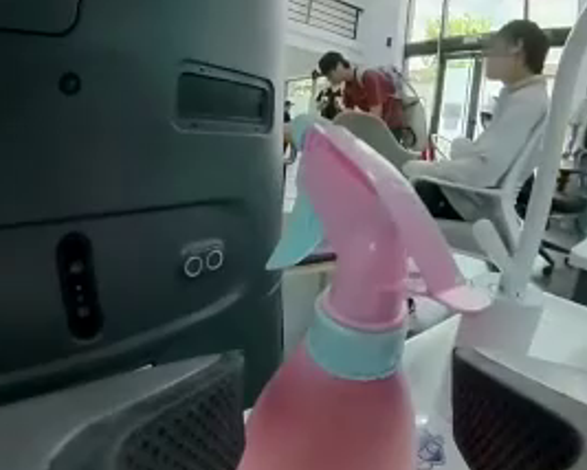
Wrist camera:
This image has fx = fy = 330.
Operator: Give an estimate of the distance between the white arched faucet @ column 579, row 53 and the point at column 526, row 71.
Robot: 1083 mm
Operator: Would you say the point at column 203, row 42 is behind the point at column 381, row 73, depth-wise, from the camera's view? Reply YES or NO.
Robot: NO
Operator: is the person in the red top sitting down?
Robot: no, they're bent over
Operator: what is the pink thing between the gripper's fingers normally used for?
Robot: it's used for spraying liquid, like water or cleaner.
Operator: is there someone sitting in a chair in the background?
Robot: yes, on the right
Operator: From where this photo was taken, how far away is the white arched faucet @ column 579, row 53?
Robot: 145 mm
